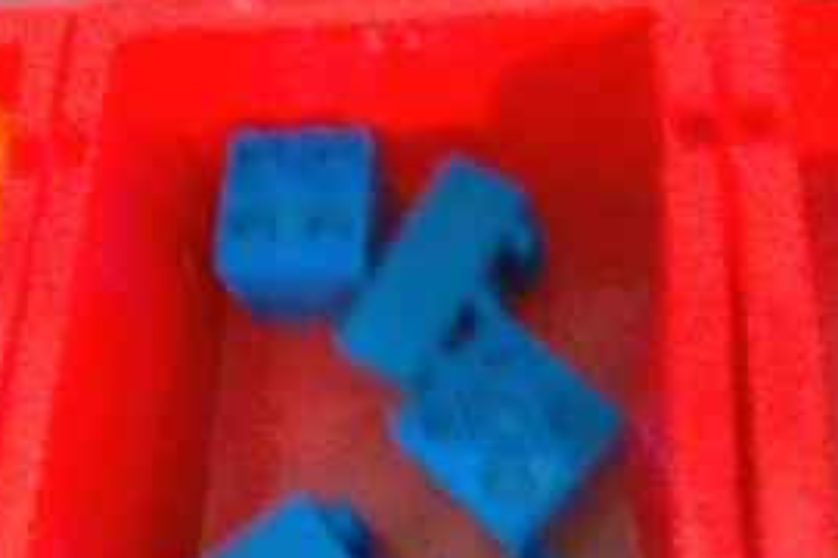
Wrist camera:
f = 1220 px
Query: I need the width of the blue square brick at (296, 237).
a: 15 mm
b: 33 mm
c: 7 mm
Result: b
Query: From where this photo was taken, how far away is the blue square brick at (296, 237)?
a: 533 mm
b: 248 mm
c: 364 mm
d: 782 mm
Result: b
